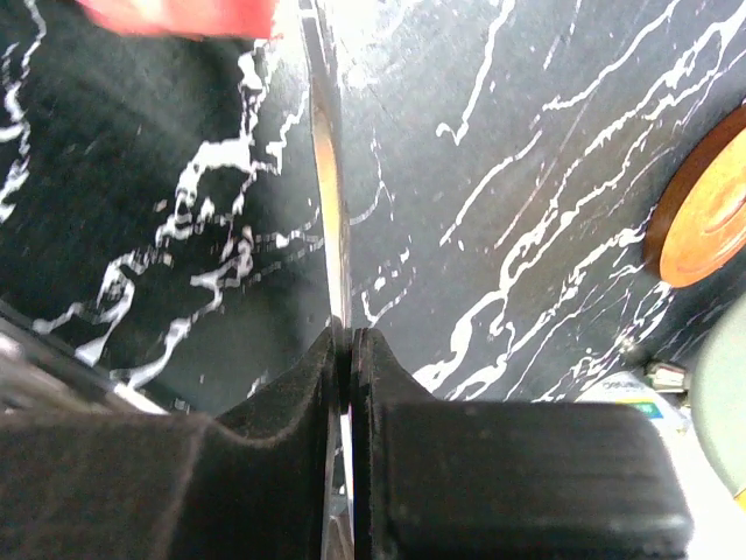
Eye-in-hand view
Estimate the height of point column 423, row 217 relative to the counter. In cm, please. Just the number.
0.0
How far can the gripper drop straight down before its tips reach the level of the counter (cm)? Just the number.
1.9
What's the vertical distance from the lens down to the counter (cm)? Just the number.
11.8
